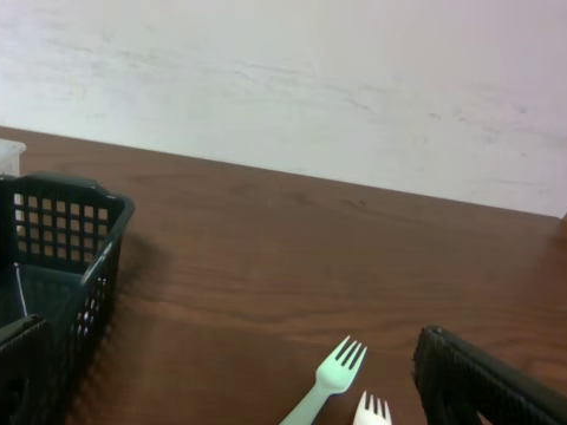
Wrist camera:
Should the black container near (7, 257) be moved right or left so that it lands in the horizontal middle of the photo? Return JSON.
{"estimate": "right"}
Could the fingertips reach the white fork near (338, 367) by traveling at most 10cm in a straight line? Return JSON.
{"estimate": false}
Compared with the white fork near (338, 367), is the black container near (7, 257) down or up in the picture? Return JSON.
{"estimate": "up"}
